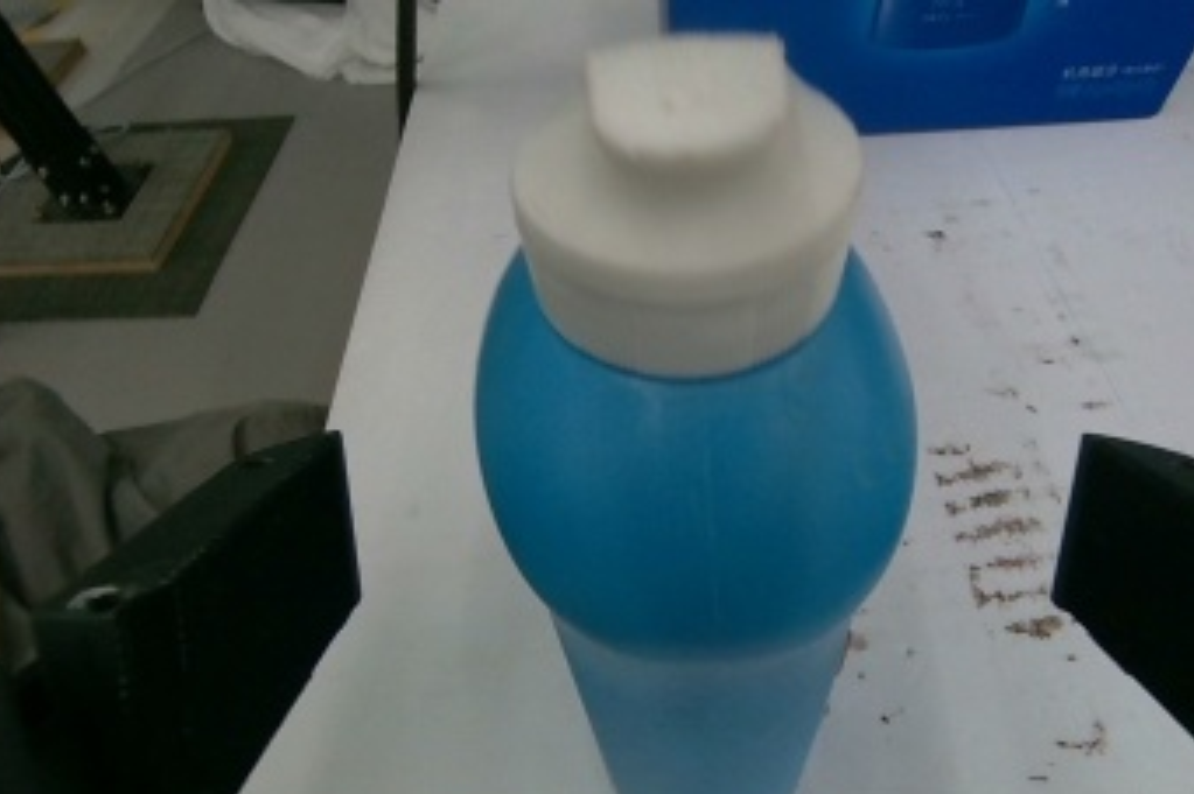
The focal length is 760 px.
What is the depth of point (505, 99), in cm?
42.9
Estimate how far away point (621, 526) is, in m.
0.074
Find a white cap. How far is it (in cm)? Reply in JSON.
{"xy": [684, 194], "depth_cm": 5.7}
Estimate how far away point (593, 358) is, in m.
0.071
